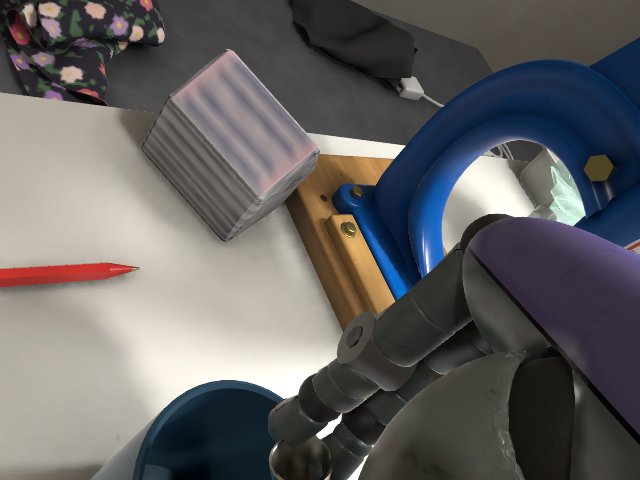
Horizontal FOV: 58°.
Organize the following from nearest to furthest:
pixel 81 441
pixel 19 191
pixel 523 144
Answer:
1. pixel 81 441
2. pixel 19 191
3. pixel 523 144

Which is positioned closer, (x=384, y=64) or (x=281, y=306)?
(x=281, y=306)

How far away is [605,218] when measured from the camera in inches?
11.88

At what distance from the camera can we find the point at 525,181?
0.681 meters

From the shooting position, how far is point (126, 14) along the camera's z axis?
1.812 feet

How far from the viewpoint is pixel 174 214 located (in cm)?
35.0

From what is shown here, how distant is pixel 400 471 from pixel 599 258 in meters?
0.045

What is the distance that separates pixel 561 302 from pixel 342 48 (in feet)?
2.662

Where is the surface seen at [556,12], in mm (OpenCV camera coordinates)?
(649, -624, 1583)

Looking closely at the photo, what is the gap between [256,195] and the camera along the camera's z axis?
1.069 feet

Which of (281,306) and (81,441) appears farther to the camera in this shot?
(281,306)

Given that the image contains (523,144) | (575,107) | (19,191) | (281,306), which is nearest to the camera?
(19,191)

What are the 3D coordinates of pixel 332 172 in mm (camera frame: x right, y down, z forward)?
(9, -51, 437)

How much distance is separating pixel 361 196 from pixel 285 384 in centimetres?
15.2

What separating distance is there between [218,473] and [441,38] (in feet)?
3.695

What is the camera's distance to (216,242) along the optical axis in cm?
35.8

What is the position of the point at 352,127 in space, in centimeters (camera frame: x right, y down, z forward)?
(4.5, -15.6, 79.8)

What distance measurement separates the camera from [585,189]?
30.9 centimetres

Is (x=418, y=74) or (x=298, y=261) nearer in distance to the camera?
(x=298, y=261)

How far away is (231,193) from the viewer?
0.334 meters

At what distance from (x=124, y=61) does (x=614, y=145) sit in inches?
19.01

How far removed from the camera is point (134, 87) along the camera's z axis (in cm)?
58.7

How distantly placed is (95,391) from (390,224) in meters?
0.233
